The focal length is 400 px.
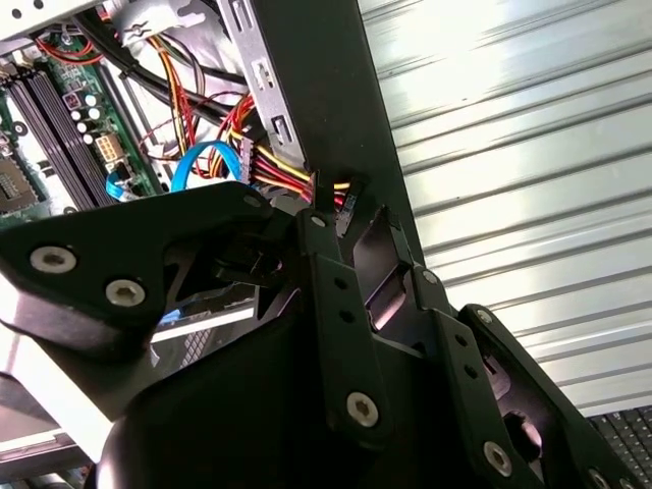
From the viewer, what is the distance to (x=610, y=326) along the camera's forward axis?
39.5 cm

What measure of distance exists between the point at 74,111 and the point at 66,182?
2.37 inches

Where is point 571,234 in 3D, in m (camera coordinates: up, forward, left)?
(0.007, 0.358, -0.221)

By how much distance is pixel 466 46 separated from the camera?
11.66 inches

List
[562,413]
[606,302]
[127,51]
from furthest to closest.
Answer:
1. [606,302]
2. [127,51]
3. [562,413]

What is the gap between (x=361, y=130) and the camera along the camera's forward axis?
0.157 meters

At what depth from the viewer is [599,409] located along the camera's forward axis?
0.439 m

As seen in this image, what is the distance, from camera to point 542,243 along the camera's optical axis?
0.363 m

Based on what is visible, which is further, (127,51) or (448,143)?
(448,143)

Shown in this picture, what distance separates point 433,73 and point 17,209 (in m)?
0.362

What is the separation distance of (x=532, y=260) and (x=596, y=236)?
5.8 centimetres

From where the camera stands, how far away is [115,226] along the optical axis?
0.263 ft

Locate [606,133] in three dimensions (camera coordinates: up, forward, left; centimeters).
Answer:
(8.7, 32.0, -22.6)

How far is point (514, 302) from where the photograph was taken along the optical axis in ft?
1.277

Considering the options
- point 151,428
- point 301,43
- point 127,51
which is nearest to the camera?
point 151,428

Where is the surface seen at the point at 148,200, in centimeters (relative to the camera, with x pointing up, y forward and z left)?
(1.0, 9.1, 4.0)

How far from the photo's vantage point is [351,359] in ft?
0.243

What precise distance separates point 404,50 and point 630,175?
0.712ft

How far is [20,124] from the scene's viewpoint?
31.2 cm

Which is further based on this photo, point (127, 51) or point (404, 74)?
point (404, 74)

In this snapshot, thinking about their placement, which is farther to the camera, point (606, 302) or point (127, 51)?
point (606, 302)

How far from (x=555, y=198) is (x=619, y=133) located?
0.067 metres

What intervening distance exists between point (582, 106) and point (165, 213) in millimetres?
340
